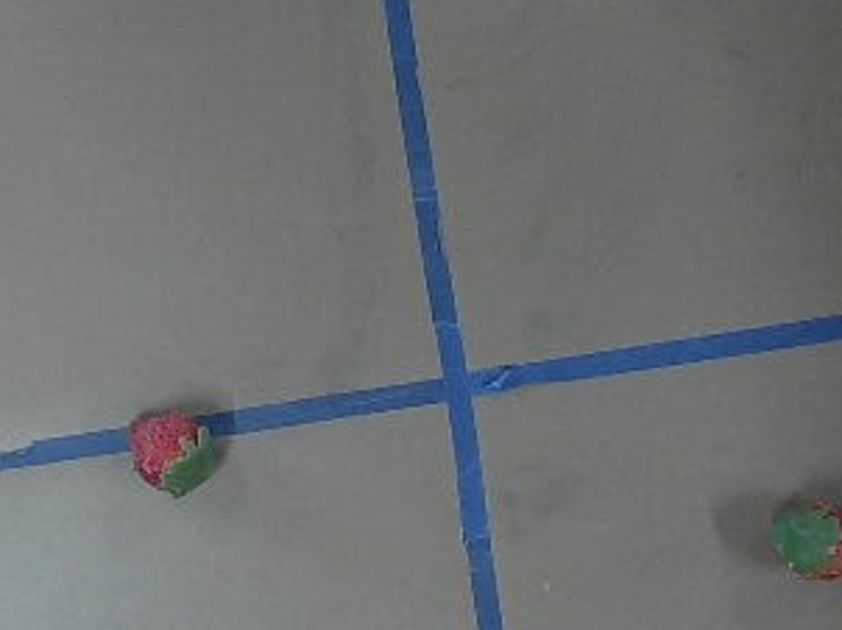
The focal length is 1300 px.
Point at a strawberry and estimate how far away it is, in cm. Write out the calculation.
Location: (168, 441)
Edge pixels: (134, 461), (214, 447)
Span in the image = √((214 − 134)² + (461 − 447)²) = 81 px
Physical span ≈ 3.1 cm
Depth = focal length × physical span ÷ span in the image = 1300 × 3.1 ÷ 81 = 49.8 cm
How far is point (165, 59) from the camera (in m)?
0.52
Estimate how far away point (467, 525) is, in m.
0.52
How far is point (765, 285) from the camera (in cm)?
51.5
